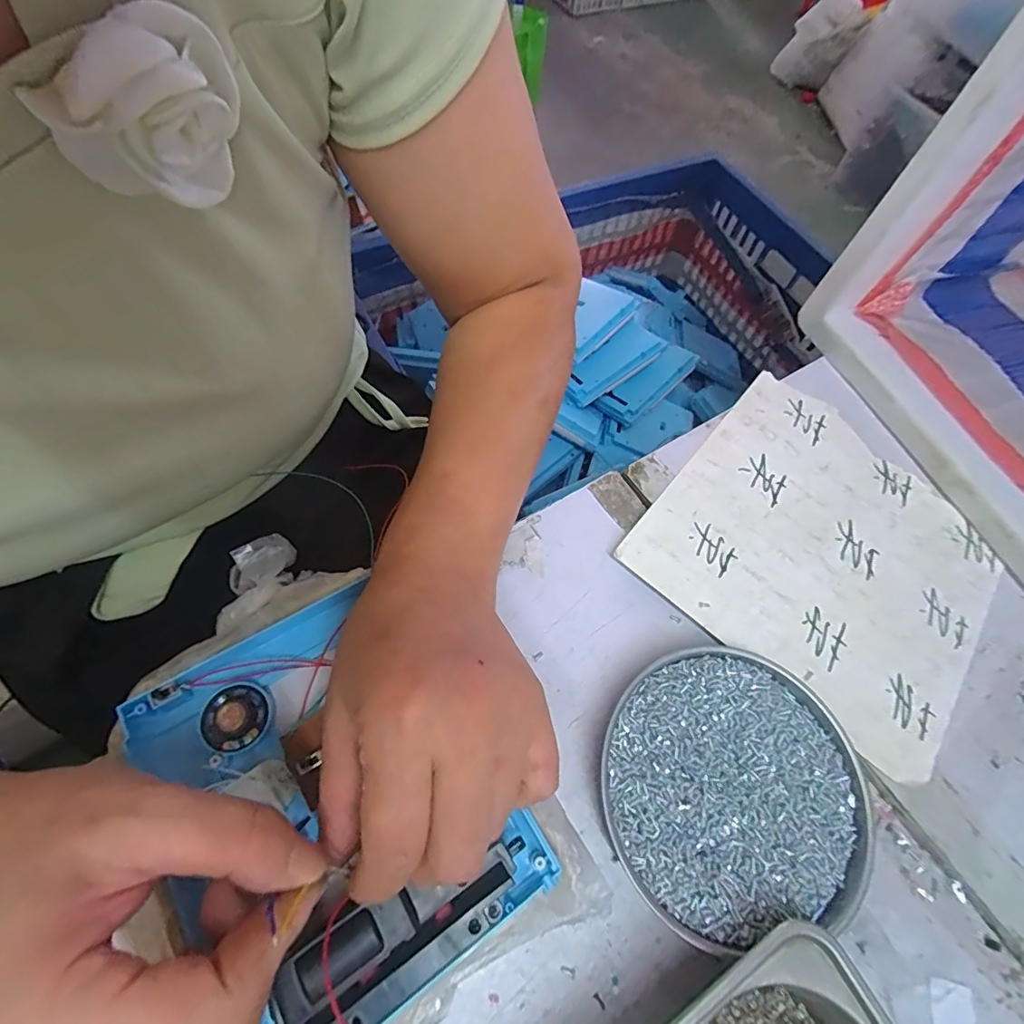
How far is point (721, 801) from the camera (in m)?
0.262
